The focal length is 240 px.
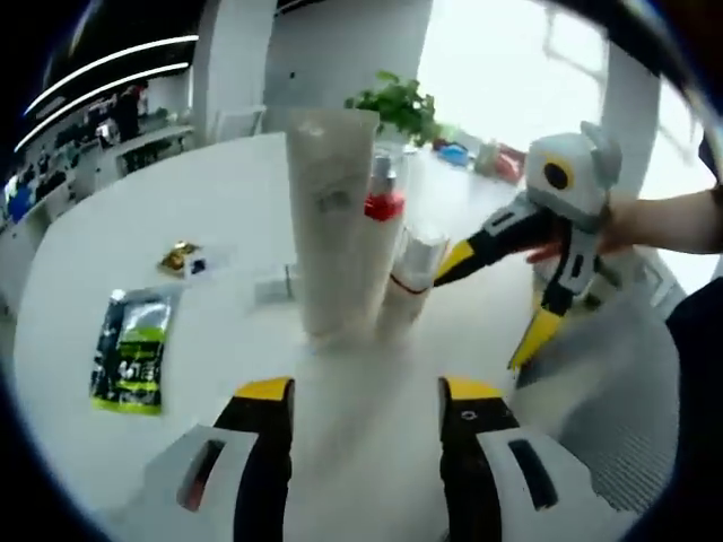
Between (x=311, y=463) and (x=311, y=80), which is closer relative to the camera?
(x=311, y=463)

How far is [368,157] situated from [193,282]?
248 millimetres

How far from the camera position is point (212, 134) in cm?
79.0

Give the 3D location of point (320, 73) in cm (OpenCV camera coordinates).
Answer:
(-56.8, -238.8, 215.8)

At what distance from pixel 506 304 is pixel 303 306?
0.904 ft

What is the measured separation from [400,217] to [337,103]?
9.594ft

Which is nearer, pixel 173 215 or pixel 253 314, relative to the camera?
pixel 253 314

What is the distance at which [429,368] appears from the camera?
0.688 ft

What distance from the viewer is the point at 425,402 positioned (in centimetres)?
18.2

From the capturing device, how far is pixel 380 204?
15.9 centimetres

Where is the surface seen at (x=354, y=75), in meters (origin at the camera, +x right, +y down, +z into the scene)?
(-0.144, -2.196, 2.042)

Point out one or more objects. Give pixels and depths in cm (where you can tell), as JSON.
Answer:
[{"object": "potted plant", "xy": [395, 107], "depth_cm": 70.8}, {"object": "small gold packet", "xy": [181, 258], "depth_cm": 25.7}, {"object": "green sachet", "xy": [133, 350]}, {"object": "small clear-capped bottle", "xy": [412, 282]}, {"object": "tall white tube", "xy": [331, 226], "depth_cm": 13.0}, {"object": "red collar", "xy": [382, 201], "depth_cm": 15.9}]

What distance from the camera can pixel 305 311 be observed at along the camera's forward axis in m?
0.17

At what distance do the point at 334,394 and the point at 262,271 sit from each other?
0.555 ft

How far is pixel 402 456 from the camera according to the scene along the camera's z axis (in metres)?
0.14

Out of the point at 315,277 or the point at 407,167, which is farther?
the point at 407,167

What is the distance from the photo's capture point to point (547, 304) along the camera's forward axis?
140 millimetres

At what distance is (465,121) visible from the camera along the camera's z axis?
181.6 centimetres
